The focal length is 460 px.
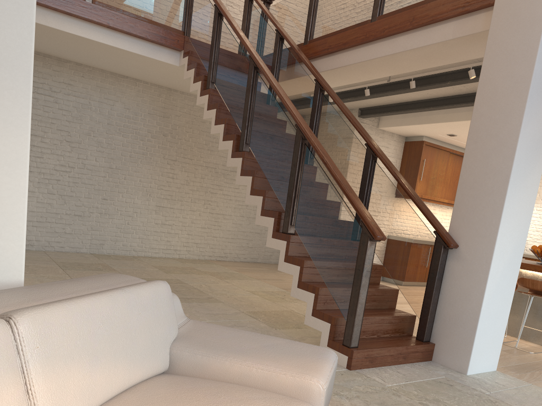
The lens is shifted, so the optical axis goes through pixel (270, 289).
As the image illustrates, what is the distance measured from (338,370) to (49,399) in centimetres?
247

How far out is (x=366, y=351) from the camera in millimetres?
3583

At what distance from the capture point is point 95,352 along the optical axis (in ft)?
5.08

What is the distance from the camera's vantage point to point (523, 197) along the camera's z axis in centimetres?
370

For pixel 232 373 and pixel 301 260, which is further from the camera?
pixel 301 260

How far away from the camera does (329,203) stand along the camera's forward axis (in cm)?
383

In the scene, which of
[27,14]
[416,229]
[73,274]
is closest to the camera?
[27,14]

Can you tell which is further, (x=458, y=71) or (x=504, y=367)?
(x=458, y=71)

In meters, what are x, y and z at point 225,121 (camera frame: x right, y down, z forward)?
(-0.52, -1.89, 5.23)

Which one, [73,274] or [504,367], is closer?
[504,367]

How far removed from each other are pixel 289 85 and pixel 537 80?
122 inches

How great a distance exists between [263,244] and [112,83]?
395 centimetres

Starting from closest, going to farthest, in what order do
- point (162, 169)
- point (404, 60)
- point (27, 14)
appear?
point (27, 14)
point (404, 60)
point (162, 169)

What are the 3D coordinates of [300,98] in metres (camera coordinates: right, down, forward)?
(0.36, -2.33, 5.62)

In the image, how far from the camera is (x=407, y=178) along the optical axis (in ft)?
28.8

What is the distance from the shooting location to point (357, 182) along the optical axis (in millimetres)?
4808

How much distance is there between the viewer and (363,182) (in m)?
4.69

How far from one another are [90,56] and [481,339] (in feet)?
20.4

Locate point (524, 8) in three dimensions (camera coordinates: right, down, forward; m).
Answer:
(1.91, -2.12, 3.48)

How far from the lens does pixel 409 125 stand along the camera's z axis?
782 centimetres

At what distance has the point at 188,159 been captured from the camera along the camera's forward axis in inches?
321

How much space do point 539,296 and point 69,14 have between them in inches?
253

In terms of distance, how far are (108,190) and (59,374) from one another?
673cm
